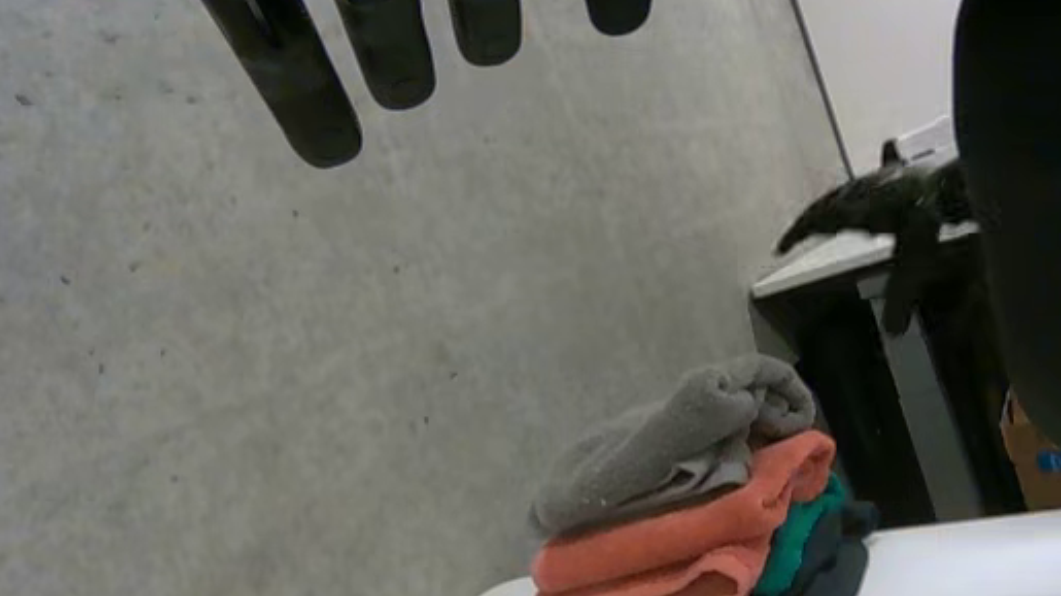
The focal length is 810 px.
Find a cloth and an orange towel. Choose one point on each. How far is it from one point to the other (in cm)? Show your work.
Cloth: pixel (672, 450), depth ≈ 57.6 cm
Orange towel: pixel (709, 588), depth ≈ 55.5 cm
Gap in the image plane ≈ 9.6 cm
Depth gap = 57.6 - 55.5 = 2.1 cm
Total distance = √(gap in the image plane² + depth gap²) = √(9.6² + 2.1²) = 9.8 cm
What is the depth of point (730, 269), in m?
1.731
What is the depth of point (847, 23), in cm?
246.1
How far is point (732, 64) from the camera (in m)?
2.030
